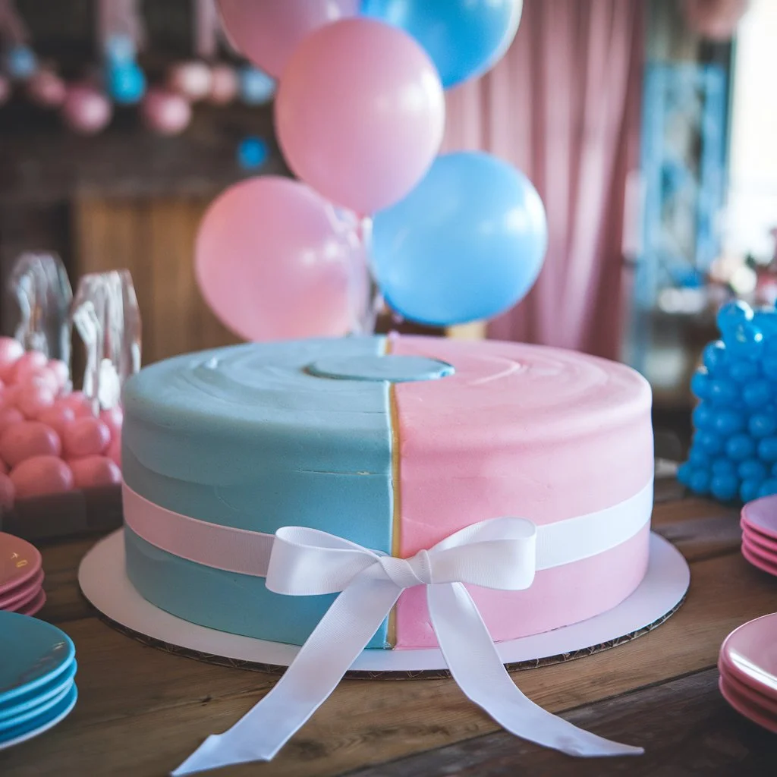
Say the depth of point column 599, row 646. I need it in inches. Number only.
44.5
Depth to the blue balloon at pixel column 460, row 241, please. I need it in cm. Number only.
192.0
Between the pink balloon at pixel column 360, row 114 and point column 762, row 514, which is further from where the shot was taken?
pink balloon at pixel column 360, row 114
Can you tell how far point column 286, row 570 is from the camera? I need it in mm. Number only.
1064
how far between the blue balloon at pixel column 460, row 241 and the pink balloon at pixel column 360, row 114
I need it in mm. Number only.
251
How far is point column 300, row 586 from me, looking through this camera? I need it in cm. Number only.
106.9
